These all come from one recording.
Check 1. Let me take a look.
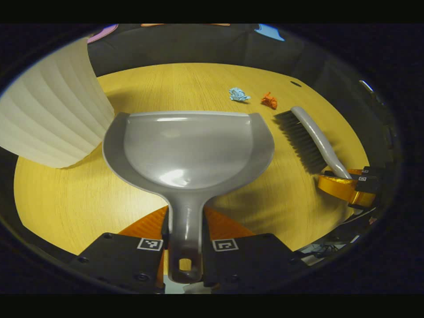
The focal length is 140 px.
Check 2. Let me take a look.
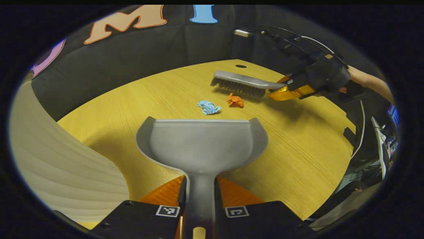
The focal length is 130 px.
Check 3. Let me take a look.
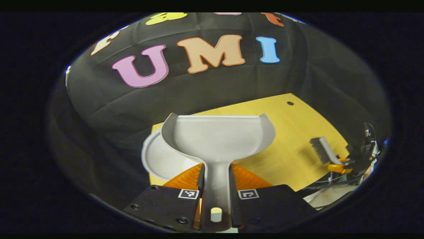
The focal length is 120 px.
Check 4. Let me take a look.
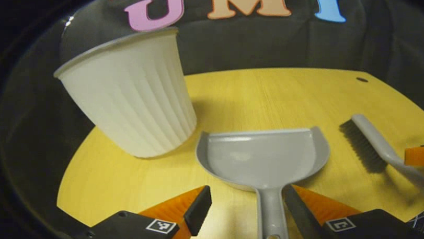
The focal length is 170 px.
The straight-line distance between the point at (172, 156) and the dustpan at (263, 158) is 0.14 m.
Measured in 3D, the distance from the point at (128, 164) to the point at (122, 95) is 0.15 m.
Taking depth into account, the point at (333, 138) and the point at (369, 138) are 0.07 m apart.
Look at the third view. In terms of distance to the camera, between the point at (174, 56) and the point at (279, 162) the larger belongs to the point at (174, 56).
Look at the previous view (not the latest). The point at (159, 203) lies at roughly 0.05 m from the camera.
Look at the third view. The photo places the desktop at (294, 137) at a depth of 0.40 m.
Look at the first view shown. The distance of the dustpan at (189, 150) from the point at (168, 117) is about 0.07 m.
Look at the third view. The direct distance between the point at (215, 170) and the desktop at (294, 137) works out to 0.46 m.
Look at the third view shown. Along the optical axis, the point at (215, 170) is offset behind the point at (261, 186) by 0.05 m.
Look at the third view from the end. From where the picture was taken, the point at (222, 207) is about 0.07 m away.
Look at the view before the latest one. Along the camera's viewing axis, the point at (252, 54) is 0.48 m out.
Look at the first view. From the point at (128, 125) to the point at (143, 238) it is 0.18 m.
